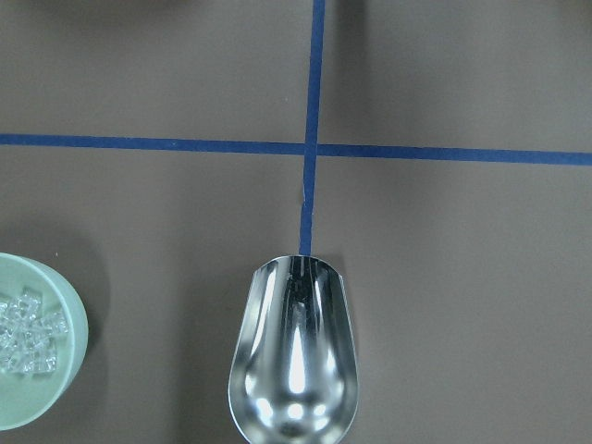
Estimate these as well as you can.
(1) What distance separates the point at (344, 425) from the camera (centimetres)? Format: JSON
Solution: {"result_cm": 33.6}
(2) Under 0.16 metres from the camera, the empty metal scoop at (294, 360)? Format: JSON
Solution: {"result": false}
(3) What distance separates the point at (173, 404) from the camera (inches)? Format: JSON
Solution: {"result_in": 14.6}
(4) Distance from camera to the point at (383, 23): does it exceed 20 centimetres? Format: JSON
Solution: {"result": true}
